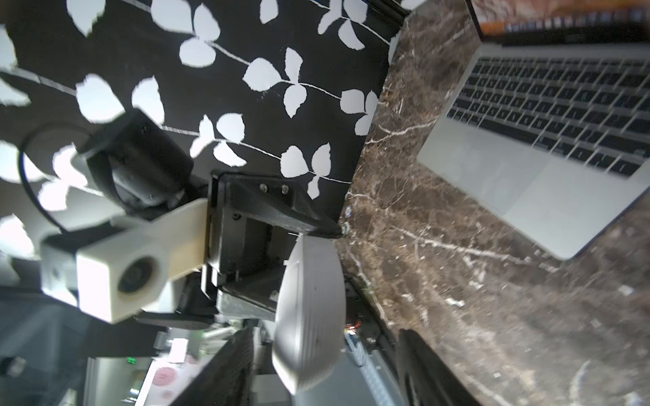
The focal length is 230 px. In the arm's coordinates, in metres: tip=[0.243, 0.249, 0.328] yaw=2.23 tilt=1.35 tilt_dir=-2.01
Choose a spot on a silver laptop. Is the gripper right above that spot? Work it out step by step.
Silver laptop: pixel (538, 140)
Where the gripper would land: (323, 338)
Gap right in the picture ≈ 0.038 m
Gap up in the picture ≈ 0.231 m
Picture right, in the arm's axes = (cos(yaw), sin(yaw)) = (cos(2.23), sin(2.23)) = (-0.612, 0.790)
Picture up, in the arm's axes = (-sin(yaw), cos(yaw)) = (-0.790, -0.612)
Move = gap right * picture right + gap up * picture up = 0.038 * (-0.612, 0.790) + 0.231 * (-0.790, -0.612) = (-0.206, -0.111) m
Target = tip + move = (0.243, 0.249) + (-0.206, -0.111) = (0.037, 0.138) m
Distance to move = sqrt((-0.206)^2 + (-0.111)^2) = 0.234 m
Lined up (within 0.02 m)? 0.234 >= 0.02, so no
